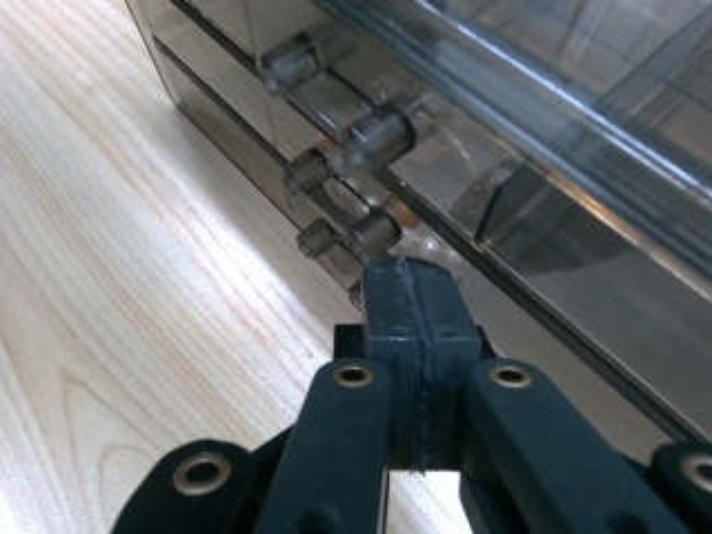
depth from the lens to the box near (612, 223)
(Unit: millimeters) 58 millimetres.
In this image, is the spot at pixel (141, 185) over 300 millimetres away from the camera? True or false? False.
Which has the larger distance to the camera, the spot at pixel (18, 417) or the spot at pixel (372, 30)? The spot at pixel (18, 417).
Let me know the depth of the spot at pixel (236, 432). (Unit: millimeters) 151 millimetres.
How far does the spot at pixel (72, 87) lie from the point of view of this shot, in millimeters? 219 millimetres.
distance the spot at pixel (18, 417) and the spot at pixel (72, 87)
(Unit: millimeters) 146 millimetres.
